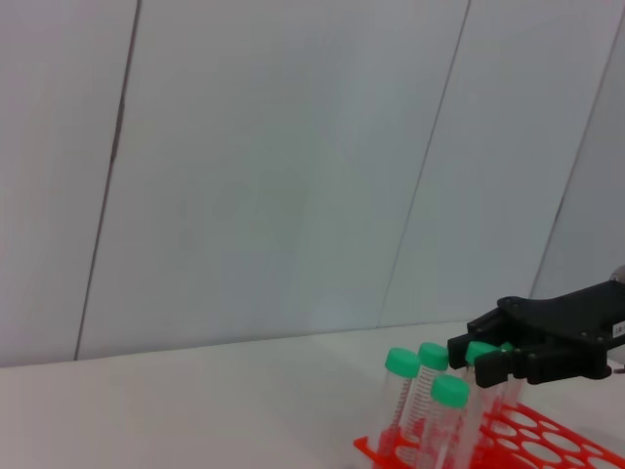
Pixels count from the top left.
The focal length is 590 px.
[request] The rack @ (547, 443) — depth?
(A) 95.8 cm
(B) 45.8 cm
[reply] (B) 45.8 cm
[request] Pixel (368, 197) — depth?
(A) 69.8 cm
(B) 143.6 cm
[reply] (A) 69.8 cm
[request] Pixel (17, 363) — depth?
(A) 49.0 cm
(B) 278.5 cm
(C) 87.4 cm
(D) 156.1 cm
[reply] (A) 49.0 cm
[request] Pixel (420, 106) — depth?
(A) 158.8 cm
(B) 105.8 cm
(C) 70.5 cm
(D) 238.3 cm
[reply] (C) 70.5 cm
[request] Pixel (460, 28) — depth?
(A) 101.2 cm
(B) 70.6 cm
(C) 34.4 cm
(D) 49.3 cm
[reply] (B) 70.6 cm
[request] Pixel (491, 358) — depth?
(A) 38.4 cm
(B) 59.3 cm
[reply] (A) 38.4 cm
